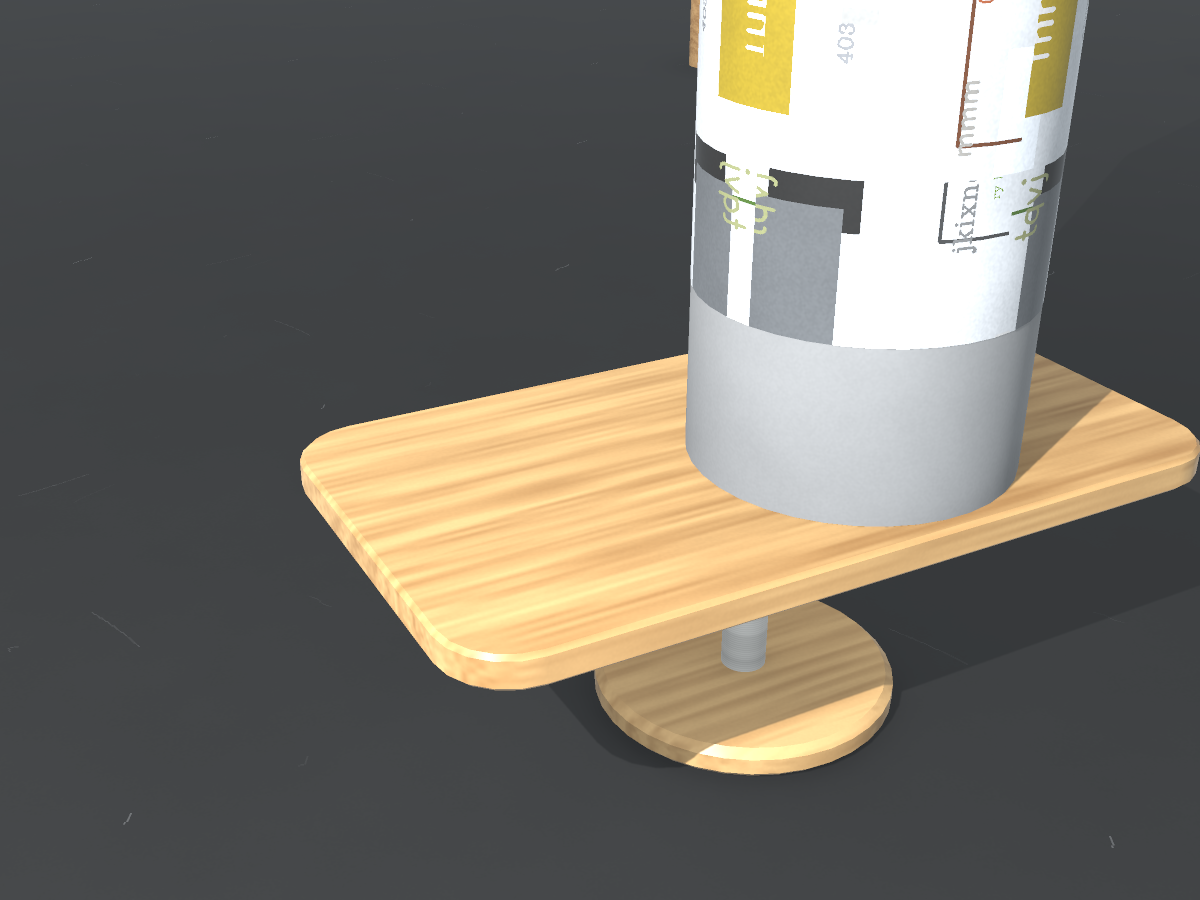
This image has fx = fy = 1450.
Q: Find the real distance, not the image one, between pixel (1088, 753) and pixel (907, 470).
Options: 0.5 inches | 2.0 inches | 1.0 inches | 3.9 inches
A: 3.9 inches
Q: Pixel (1097, 539) vs pixel (413, 230): is the first one farther from the camera?
Options: No | Yes
A: No
Q: Pixel (1051, 58): less than 20 inches from camera?
Options: No | Yes
A: Yes
Q: How far away does pixel (861, 681) sit from the point where this was shot?
Options: 14.0 inches | 87.6 inches | 47.6 inches | 25.8 inches
A: 14.0 inches
